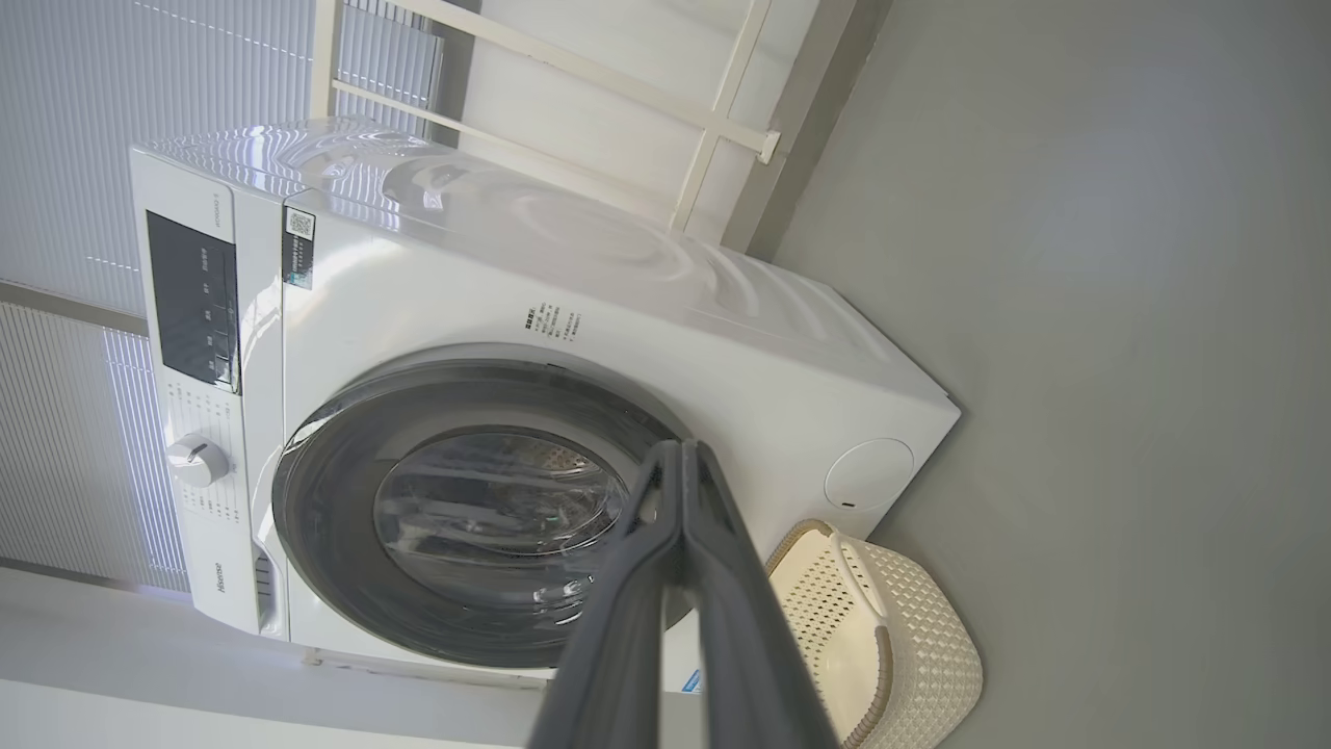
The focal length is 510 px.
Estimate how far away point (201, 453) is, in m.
0.461
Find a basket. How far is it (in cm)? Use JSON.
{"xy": [889, 653], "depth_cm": 39.0}
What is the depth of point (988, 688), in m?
0.441
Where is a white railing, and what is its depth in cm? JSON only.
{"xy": [704, 115], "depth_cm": 102.9}
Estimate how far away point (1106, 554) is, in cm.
38.2
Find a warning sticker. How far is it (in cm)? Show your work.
Location: (552, 320)
Endpoints: (528, 312), (577, 330)
Size in the image = sqrt((577 - 528)^2 + (330 - 312)^2) = 52 px
True size: about 4.3 cm
Depth = focal length * true size / size in the image = 510 * 4.3 / 52 = 42.2 cm
